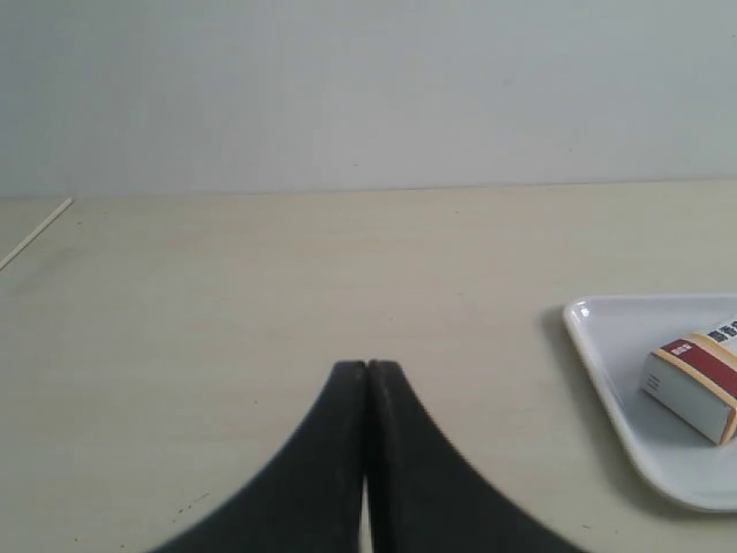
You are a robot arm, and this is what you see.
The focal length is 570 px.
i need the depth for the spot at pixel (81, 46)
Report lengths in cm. approx. 59.2cm
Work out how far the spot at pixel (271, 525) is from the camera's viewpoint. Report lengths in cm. approx. 6.2cm
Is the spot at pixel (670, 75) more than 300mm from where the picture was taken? yes
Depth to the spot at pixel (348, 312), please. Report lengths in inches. approx. 18.4in
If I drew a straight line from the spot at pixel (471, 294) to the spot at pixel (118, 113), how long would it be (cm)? approx. 43.5cm
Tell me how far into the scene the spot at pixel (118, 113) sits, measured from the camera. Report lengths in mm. approx. 631mm
